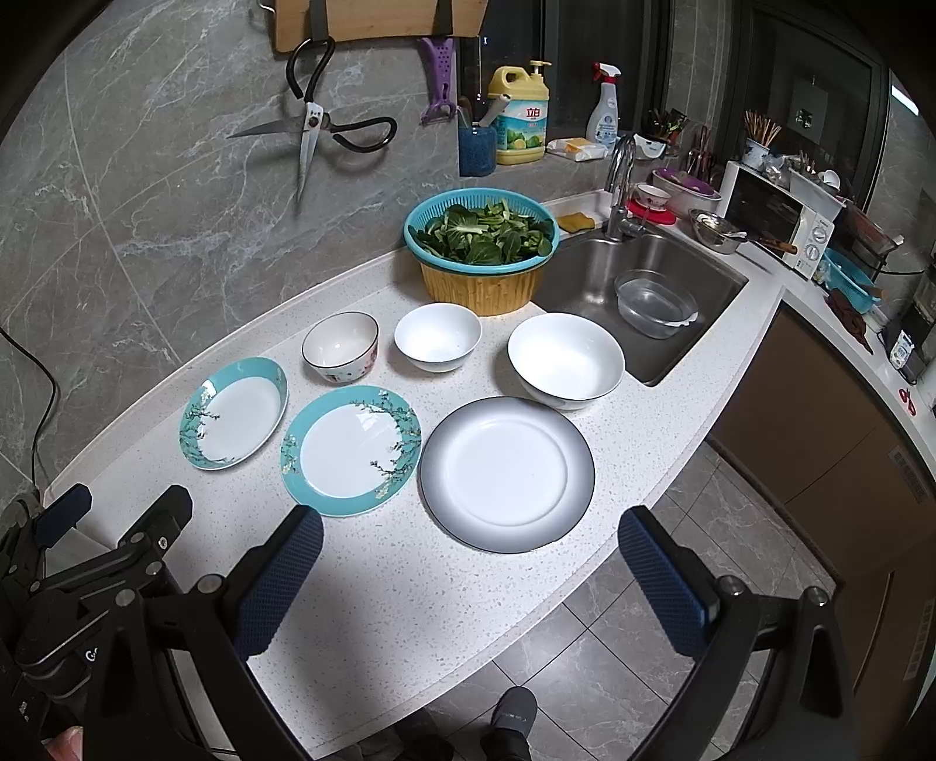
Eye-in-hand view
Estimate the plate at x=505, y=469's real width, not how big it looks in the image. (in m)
0.198
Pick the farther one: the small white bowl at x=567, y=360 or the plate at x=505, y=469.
small white bowl
